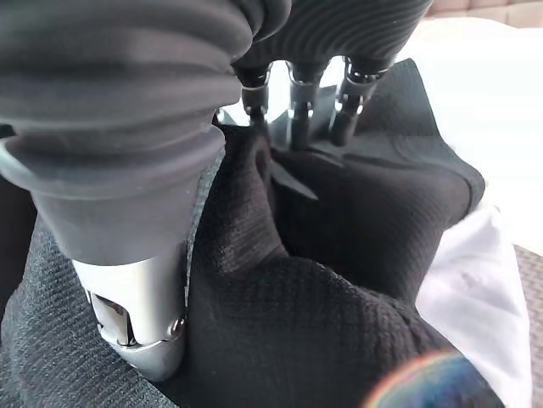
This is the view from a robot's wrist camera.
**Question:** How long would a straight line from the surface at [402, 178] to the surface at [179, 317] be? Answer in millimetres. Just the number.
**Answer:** 118

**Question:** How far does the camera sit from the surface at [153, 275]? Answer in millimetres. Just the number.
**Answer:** 66

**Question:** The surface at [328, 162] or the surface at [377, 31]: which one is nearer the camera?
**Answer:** surface at [377, 31]

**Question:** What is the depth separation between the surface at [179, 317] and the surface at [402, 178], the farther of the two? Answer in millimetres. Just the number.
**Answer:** 57

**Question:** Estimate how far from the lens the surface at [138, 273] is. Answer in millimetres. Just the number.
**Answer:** 64

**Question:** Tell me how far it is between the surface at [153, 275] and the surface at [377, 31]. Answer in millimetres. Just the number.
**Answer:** 89

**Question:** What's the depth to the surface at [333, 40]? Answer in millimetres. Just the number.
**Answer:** 78

